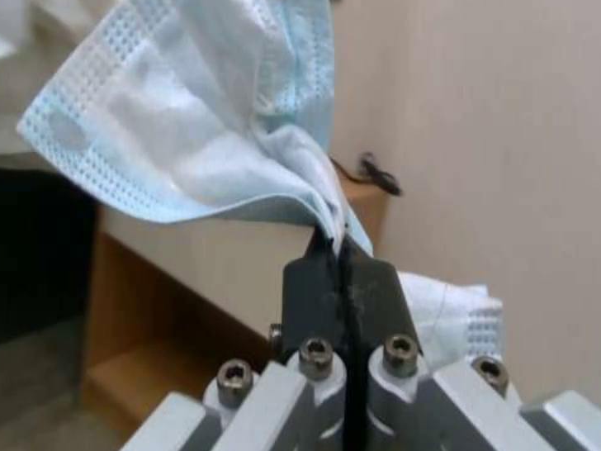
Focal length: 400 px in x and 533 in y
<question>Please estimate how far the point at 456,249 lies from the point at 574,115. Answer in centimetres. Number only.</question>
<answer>26.3</answer>
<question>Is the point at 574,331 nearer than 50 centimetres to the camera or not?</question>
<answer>No</answer>
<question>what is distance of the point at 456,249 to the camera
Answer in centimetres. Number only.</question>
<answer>80.0</answer>
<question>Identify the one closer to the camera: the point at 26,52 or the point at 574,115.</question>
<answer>point at 26,52</answer>
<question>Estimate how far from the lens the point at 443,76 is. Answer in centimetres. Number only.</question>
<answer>80.2</answer>
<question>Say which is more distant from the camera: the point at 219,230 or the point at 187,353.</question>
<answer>point at 187,353</answer>
